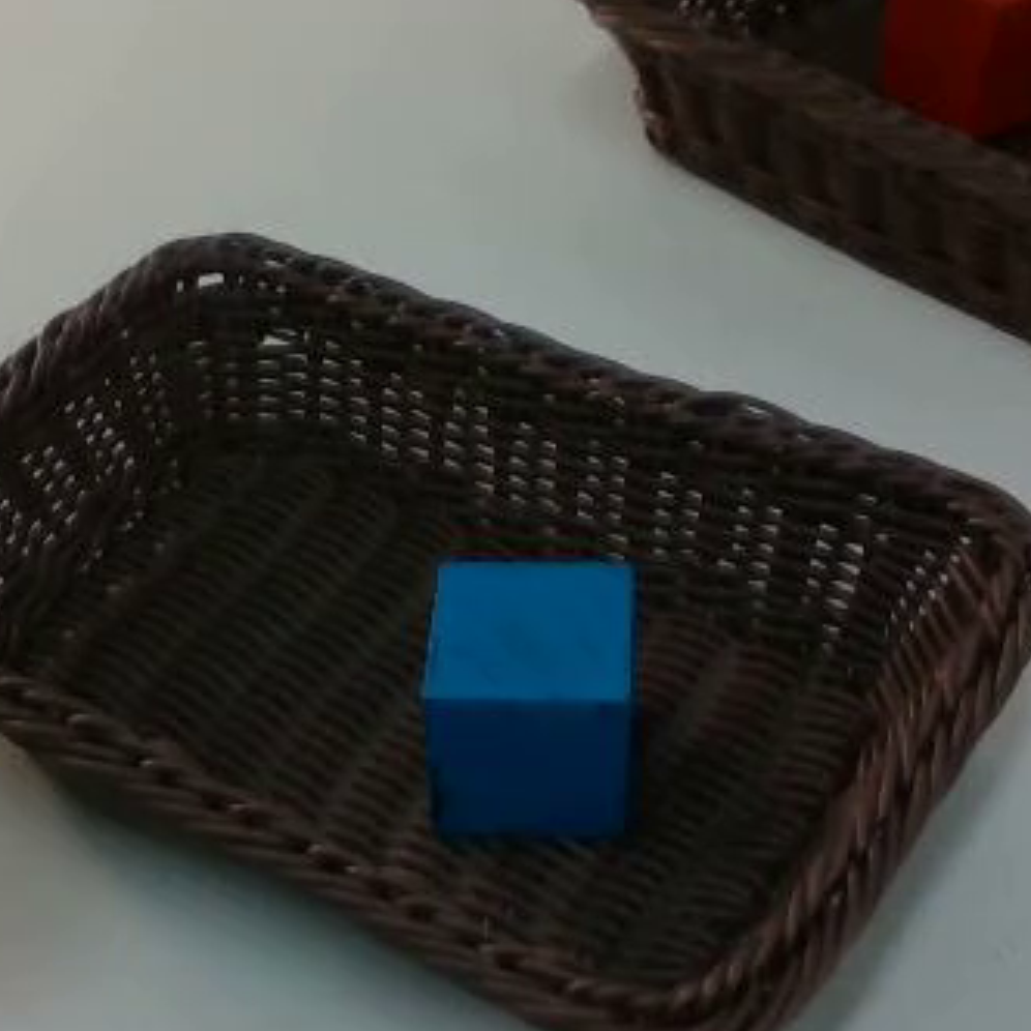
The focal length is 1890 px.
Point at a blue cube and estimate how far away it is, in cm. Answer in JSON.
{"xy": [526, 694], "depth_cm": 44.1}
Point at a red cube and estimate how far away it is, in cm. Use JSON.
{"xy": [982, 48], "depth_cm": 62.8}
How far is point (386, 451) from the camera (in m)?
0.571
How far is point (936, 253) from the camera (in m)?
0.610
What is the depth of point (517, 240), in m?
0.676
